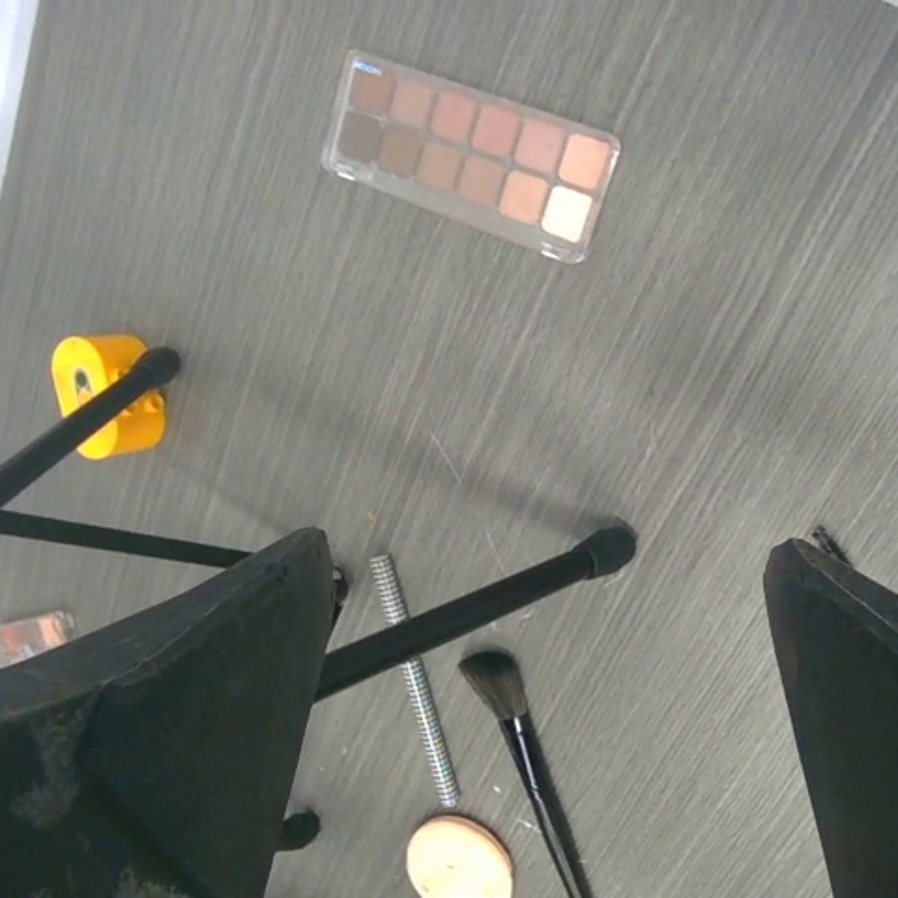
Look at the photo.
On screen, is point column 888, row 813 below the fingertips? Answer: Yes.
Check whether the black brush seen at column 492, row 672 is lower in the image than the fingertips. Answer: Yes.
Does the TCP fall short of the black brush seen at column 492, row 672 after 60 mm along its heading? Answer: Yes.
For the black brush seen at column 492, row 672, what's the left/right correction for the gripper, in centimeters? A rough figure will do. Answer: left: 3
